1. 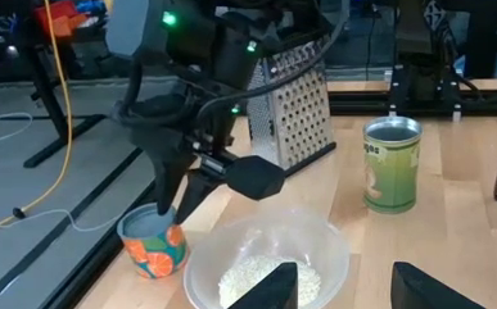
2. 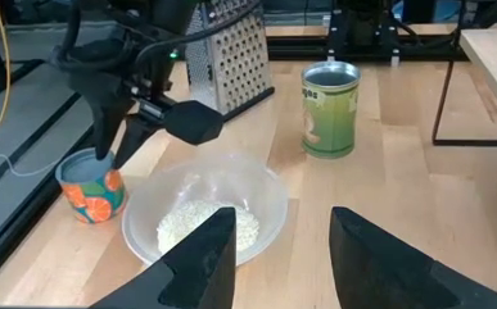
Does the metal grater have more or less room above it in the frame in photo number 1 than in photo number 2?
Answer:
more
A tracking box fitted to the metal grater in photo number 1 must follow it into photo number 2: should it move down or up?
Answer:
up
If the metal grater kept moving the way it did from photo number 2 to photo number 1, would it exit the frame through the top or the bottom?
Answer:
the bottom
